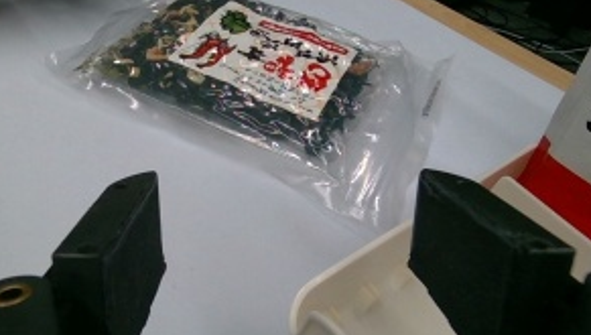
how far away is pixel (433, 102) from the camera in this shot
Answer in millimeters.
357
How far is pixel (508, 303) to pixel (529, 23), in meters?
2.200
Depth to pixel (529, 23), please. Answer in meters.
1.962
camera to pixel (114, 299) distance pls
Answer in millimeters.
68
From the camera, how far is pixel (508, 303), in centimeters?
7.4
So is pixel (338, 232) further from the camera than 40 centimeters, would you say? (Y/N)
N.
